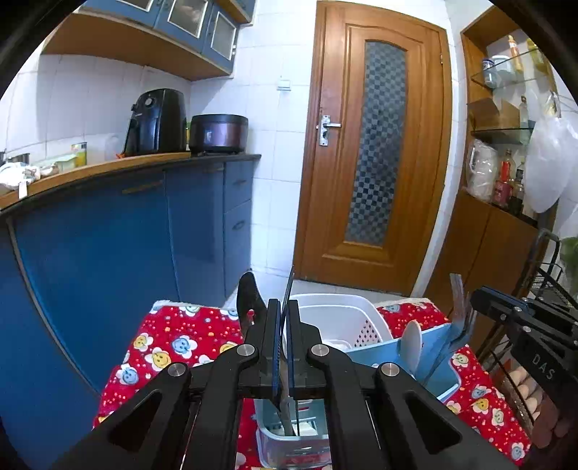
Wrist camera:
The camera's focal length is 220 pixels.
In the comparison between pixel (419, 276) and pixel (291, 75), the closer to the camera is pixel (291, 75).
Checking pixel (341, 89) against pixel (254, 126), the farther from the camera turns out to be pixel (254, 126).
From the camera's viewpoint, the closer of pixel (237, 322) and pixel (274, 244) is pixel (237, 322).
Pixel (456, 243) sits 0.93 m from the camera.
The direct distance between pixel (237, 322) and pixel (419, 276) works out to 1.40 m.
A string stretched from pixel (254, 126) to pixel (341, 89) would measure 0.56 m.
